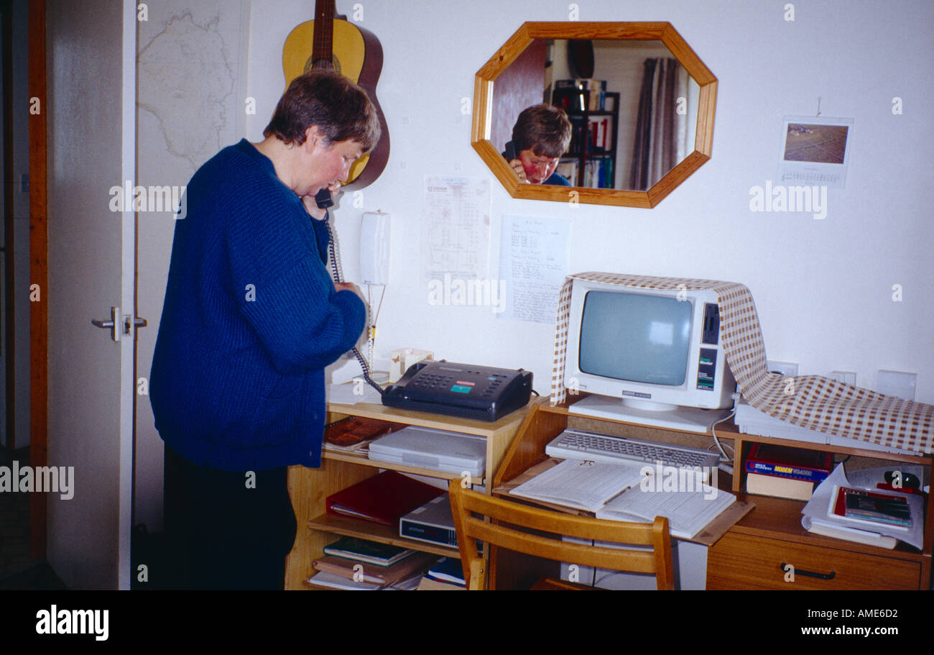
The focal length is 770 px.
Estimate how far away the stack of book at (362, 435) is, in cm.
226.4
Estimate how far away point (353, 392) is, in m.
2.324
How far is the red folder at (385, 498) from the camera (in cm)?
234.6
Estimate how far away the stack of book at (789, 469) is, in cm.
196.1
